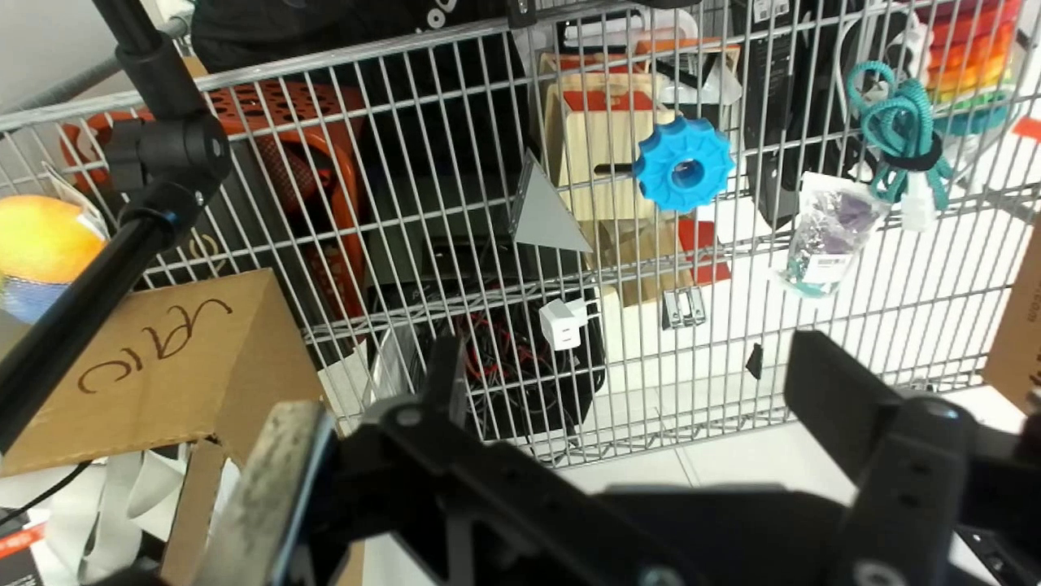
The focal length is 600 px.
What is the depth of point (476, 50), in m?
0.525
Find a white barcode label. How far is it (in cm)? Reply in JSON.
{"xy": [825, 269], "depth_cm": 61.2}
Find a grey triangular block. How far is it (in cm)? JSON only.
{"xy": [543, 226], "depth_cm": 52.6}
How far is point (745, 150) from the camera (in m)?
0.563
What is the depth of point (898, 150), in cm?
54.0
